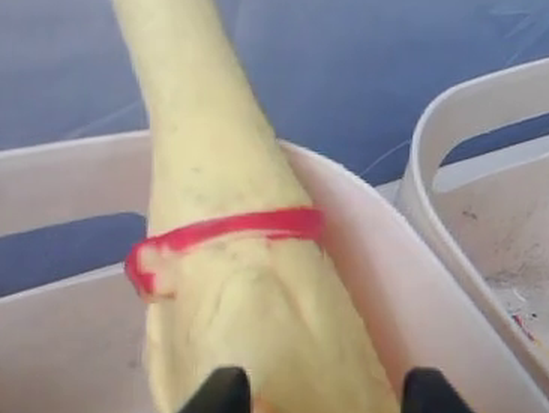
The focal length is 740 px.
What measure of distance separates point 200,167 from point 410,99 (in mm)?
429

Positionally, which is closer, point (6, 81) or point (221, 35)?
point (221, 35)

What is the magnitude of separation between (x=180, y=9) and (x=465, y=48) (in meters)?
0.416

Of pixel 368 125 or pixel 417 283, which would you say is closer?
pixel 417 283

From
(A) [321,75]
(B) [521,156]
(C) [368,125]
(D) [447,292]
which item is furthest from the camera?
(C) [368,125]

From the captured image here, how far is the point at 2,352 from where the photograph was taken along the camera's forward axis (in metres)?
0.218

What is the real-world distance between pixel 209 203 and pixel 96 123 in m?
0.311

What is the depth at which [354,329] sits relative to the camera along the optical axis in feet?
0.523

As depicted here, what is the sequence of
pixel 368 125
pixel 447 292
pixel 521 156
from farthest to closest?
pixel 368 125, pixel 521 156, pixel 447 292

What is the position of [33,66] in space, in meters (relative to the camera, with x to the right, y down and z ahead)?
(-0.128, -0.074, 0.407)

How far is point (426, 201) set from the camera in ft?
0.657

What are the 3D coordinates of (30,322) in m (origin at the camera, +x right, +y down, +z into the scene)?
(-0.069, 0.033, 0.216)

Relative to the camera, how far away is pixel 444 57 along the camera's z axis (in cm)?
55.2

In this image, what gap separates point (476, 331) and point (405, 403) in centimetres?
6.8

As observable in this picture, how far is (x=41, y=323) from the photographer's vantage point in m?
0.219

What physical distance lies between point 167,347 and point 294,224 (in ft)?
0.126

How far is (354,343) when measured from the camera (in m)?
0.156

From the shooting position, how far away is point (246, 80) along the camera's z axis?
0.190m

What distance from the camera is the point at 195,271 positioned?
156 mm

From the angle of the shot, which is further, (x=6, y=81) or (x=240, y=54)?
(x=240, y=54)

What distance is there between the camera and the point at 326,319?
0.153 meters

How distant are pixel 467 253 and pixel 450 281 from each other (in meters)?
0.154

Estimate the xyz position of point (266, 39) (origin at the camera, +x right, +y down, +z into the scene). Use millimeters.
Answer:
(-5, -104, 465)
